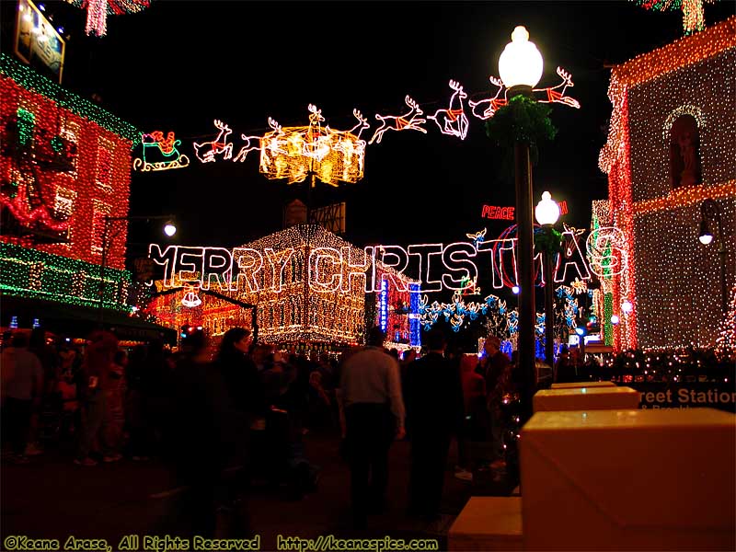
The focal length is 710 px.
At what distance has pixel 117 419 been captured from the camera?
1108cm

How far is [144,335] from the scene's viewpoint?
62.6 ft

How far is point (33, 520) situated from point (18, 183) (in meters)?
13.5

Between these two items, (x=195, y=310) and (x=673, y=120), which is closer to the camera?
(x=673, y=120)

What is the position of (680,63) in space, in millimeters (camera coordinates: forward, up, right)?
(18172, 5489, 8049)

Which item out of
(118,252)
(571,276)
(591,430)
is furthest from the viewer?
(571,276)

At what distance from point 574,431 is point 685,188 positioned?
17346mm

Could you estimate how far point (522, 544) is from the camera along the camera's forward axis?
2855 mm

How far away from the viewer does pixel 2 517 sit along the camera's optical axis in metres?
6.84

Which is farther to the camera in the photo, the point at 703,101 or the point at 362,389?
the point at 703,101

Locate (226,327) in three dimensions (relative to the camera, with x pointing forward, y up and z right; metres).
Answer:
(36.72, -2.66, -7.35)

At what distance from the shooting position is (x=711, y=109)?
17.3 meters

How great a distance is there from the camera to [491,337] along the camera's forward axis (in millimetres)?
12648

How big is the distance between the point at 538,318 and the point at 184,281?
41.5m

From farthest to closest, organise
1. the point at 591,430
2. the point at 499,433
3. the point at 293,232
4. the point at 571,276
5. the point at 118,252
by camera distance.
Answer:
the point at 571,276
the point at 293,232
the point at 118,252
the point at 499,433
the point at 591,430

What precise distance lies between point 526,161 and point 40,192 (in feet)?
49.1

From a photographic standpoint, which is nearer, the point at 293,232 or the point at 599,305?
the point at 293,232

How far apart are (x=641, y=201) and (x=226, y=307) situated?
2473 centimetres

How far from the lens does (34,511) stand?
715 cm

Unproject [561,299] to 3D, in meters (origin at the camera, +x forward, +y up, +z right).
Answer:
(37.25, -1.24, 10.23)

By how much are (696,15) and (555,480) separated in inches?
604

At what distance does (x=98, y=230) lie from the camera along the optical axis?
22.6m

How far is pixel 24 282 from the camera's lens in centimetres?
1858
